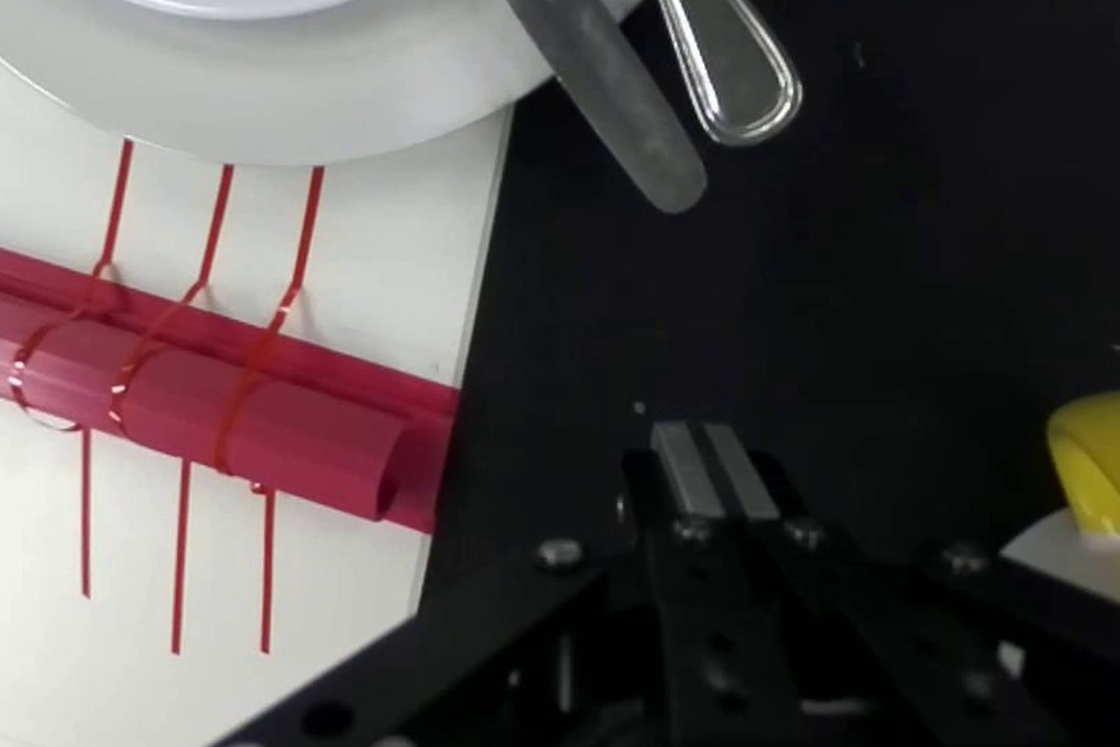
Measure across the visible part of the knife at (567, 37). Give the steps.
Physical size ≈ 1.4 cm
Endpoints: (542, 55), (606, 11)
Size in pixels = √((606 − 542)² + (55 − 11)²) = 78 px
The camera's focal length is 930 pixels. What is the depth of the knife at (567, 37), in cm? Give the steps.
Depth = focal length × physical size / size in pixels = 930 × 1.4 / 78 = 16.7 cm
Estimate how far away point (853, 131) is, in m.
0.200
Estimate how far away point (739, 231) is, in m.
0.211
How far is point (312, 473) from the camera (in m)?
0.229
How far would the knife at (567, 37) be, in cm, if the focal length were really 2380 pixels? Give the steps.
Depth = focal length × physical size / size in pixels = 2380 × 1.4 / 78 = 42.7 cm
